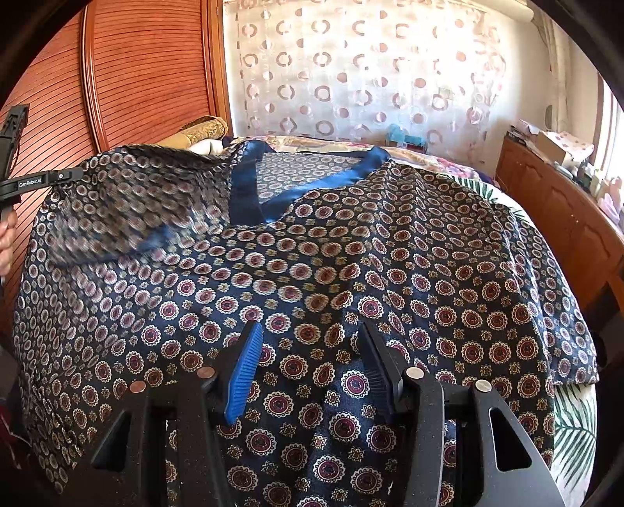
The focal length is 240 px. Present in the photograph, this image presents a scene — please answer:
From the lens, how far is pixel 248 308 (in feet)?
0.476

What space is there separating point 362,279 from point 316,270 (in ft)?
0.103

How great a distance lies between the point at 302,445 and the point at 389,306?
0.303ft

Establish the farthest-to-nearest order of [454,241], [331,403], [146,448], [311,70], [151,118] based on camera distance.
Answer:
[311,70], [151,118], [454,241], [331,403], [146,448]

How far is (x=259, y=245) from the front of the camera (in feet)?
0.609

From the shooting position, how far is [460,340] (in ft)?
0.423

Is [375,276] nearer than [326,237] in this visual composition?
Yes

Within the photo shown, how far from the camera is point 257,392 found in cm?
10.8

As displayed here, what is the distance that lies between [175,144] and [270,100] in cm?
197.8

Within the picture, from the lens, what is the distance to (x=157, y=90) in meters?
0.643

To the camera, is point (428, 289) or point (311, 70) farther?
point (311, 70)

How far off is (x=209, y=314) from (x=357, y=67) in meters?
2.110

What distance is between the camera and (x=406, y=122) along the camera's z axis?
1.605 m

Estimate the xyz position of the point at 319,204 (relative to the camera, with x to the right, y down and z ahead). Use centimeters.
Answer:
(1.1, -6.1, 21.3)

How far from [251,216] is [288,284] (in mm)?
85

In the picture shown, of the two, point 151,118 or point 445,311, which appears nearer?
point 445,311

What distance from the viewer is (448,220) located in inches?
8.80

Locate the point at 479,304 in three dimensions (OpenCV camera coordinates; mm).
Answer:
(123, 22, 145)

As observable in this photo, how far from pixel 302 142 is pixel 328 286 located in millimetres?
1266

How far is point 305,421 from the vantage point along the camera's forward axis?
0.097 m

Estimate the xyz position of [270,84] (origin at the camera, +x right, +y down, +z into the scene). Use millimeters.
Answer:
(-318, -1630, 1659)

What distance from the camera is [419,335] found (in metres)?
0.132

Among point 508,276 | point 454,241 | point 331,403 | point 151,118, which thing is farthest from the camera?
point 151,118
